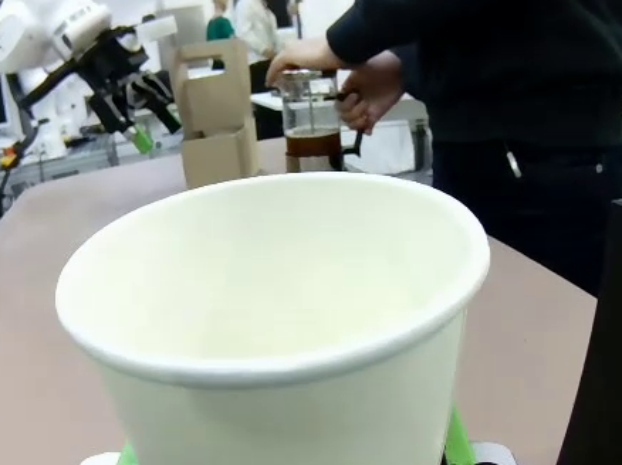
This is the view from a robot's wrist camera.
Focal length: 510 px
Of the spot at [443, 13] and the spot at [139, 366], nearest the camera position is the spot at [139, 366].
From where the picture was taken, the spot at [534, 282] is about 0.42 metres away.
Depth-wise, of the spot at [553, 190] and the spot at [61, 190], the nearer is the spot at [553, 190].
Relative to the camera, the spot at [202, 119] sits at a depth of 0.78 metres.
Along the camera's viewing axis, the spot at [98, 209] is 0.75 metres out.
